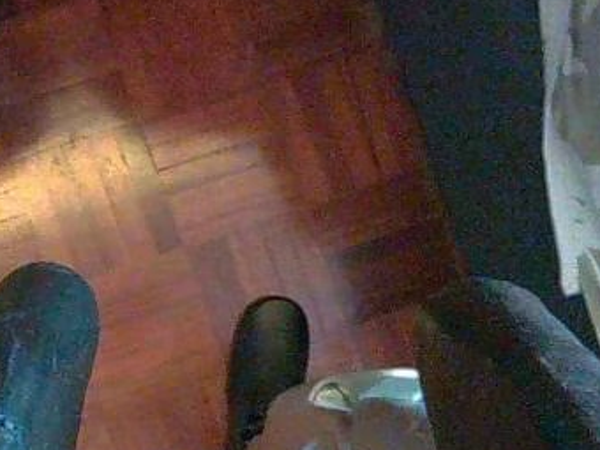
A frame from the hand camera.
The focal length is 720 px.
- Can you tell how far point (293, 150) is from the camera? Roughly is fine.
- Depth: 71 centimetres.
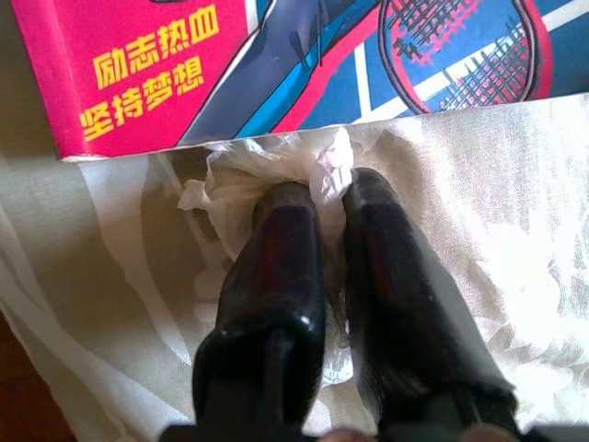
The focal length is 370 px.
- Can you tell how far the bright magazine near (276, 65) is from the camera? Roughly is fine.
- Depth: 8 centimetres.
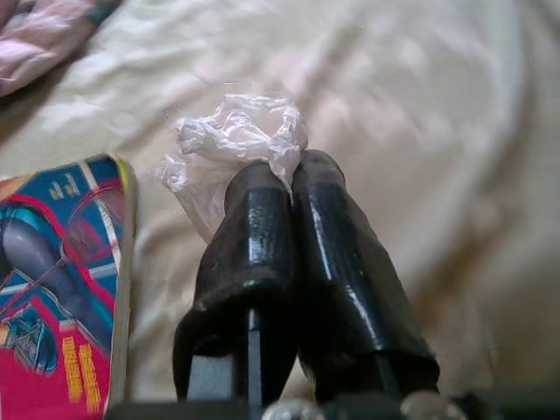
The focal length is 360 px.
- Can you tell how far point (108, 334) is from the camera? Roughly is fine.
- Depth: 17 centimetres.
